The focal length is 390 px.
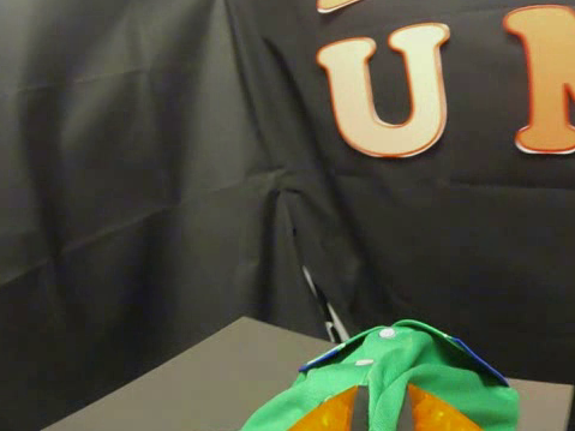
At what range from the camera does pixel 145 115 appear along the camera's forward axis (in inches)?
34.48

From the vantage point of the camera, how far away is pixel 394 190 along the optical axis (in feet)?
2.924

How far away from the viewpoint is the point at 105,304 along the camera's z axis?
820 millimetres

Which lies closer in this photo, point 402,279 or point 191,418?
point 191,418

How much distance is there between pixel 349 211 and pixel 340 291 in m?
0.323

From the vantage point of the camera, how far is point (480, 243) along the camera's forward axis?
2.496 ft

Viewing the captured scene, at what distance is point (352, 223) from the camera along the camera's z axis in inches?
41.17

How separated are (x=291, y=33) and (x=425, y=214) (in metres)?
0.658

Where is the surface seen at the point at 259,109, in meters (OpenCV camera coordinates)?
(-0.087, -0.332, 1.056)

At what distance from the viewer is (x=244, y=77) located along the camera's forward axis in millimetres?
1034

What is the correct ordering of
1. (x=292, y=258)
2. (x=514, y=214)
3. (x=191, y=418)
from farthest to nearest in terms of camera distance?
(x=292, y=258), (x=514, y=214), (x=191, y=418)

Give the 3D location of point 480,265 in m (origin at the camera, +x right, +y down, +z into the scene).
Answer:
(0.418, 0.126, 0.777)

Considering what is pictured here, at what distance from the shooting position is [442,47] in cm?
69.2

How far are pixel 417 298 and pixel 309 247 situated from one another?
36.5 cm

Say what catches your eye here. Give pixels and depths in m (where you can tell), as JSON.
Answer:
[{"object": "grey tabletop", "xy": [169, 421], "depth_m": 0.285}, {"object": "green garment", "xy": [407, 367]}]

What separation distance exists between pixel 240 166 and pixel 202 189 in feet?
0.434

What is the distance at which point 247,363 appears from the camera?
37.0cm

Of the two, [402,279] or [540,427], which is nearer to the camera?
[540,427]
